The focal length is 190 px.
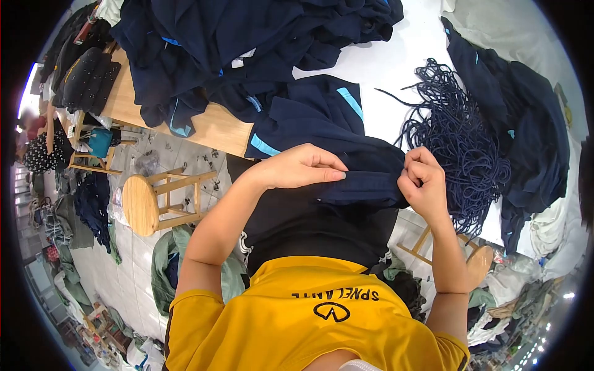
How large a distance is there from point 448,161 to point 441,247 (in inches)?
9.33

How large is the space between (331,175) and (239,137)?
286 mm

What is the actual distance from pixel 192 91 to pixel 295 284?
0.502m

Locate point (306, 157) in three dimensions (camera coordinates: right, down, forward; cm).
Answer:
(0.4, -3.6, 25.7)

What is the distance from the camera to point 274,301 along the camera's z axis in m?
0.202

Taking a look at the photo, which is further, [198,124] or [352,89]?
[198,124]

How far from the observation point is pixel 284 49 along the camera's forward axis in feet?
1.120

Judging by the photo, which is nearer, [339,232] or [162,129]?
[339,232]

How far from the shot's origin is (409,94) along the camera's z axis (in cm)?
41.6

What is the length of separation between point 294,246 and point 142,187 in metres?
0.737

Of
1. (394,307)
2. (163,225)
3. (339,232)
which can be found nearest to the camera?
(394,307)

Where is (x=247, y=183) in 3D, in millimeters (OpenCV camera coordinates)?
(-77, -2, 259)

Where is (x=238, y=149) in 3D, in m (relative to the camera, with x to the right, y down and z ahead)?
(-0.160, -0.086, 0.447)

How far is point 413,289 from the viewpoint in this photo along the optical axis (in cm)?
109.9

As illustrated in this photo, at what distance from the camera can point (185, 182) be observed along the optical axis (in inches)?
33.18

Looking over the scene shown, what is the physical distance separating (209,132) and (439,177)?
514 millimetres

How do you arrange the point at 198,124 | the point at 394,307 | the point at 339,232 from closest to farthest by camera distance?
1. the point at 394,307
2. the point at 339,232
3. the point at 198,124

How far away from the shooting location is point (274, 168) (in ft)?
0.824

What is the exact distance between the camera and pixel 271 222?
48.1 cm

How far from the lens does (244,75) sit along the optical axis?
0.336 metres

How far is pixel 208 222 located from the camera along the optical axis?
0.265 meters

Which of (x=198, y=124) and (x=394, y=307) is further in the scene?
(x=198, y=124)

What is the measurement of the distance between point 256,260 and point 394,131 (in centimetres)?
45.3
